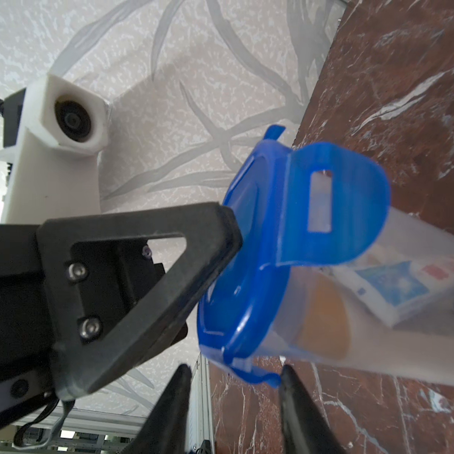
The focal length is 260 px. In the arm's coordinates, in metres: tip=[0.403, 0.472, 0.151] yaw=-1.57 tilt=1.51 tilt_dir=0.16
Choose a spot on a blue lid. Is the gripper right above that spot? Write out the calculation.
Blue lid: pixel (268, 193)
Going straight down, the gripper lands at: (233, 374)
Gap right in the image ≈ 0.055 m
Gap up in the image ≈ 0.029 m
Image right, in the arm's axes = (cos(yaw), sin(yaw)) = (cos(-1.57), sin(-1.57)) = (0.001, -1.000)
Image up, in the arm's axes = (-sin(yaw), cos(yaw)) = (1.000, 0.001)
Move = gap right · image right + gap up · image up = 0.055 · (0.001, -1.000) + 0.029 · (1.000, 0.001) = (0.029, -0.055) m
Target = tip + move = (0.403, 0.472) + (0.029, -0.055) = (0.432, 0.417) m
Length of the move = √(0.029² + (-0.055)²) = 0.062 m
Lined up (within 0.02 m)? 0.062 ≥ 0.02, so no
